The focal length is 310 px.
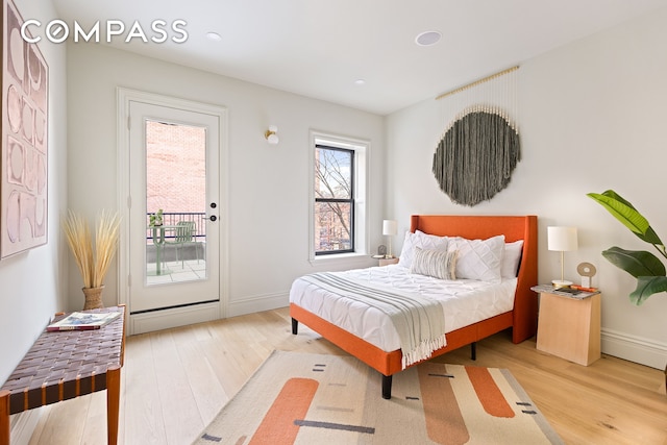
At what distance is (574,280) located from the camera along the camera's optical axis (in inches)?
115

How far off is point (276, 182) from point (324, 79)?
1.36 metres

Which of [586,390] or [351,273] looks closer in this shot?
[586,390]

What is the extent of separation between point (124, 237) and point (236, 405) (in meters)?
2.07

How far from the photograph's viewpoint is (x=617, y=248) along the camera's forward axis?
7.77 ft

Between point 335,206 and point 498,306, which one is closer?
point 498,306

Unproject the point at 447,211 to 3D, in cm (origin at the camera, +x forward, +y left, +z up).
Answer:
(404, -148, 15)

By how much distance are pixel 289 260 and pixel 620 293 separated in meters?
3.35

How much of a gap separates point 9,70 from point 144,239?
2.04 metres

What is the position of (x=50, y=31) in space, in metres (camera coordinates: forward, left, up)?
(2.36, 2.14, 1.44)

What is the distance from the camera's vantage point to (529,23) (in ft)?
8.43

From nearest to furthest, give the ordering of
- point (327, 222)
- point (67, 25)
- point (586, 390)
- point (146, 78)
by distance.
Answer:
1. point (586, 390)
2. point (67, 25)
3. point (146, 78)
4. point (327, 222)

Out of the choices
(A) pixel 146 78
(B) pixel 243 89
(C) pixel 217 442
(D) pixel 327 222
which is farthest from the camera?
(D) pixel 327 222

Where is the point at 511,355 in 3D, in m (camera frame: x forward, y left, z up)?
(2.69, -1.53, -1.15)

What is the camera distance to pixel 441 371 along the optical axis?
239cm

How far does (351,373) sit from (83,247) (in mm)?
2414

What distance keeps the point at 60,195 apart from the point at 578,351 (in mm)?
4428

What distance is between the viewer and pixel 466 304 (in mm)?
2486

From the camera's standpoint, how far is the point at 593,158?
2.78 m

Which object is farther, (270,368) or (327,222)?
(327,222)

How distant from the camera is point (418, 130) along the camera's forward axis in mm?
4430

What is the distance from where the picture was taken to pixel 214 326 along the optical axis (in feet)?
10.9

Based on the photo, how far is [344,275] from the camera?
3.19m
